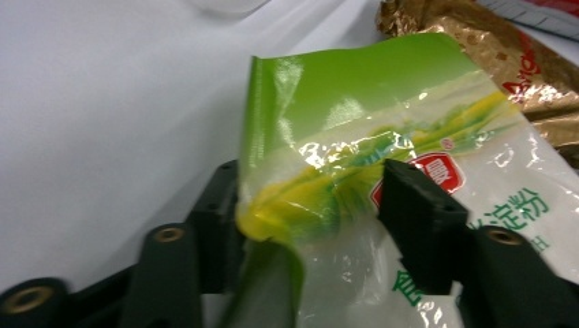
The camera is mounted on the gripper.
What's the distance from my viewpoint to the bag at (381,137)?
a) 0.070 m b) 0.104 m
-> b) 0.104 m
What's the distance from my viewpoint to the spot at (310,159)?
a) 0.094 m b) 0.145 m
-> a) 0.094 m
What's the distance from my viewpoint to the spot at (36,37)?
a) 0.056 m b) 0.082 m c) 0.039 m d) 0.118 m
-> d) 0.118 m
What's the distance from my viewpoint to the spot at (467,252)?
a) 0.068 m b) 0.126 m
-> a) 0.068 m
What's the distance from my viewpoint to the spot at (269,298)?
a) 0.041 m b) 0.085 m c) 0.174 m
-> b) 0.085 m
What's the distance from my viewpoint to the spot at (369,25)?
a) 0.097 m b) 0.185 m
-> b) 0.185 m
